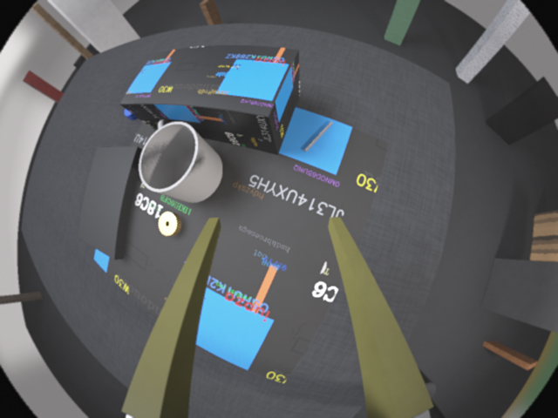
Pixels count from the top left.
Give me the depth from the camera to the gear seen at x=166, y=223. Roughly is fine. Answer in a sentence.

The gear seen at x=166, y=223 sits 26 centimeters from the camera.

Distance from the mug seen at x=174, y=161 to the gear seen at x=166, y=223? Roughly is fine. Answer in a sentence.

The distance of the gear seen at x=166, y=223 from the mug seen at x=174, y=161 is about 9 centimeters.

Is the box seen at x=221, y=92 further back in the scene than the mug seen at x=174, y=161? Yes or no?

no

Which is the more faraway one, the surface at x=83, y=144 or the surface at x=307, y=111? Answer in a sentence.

Of the surface at x=83, y=144 and the surface at x=307, y=111, the one with the larger depth is the surface at x=83, y=144.

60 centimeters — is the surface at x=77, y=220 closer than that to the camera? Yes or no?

yes

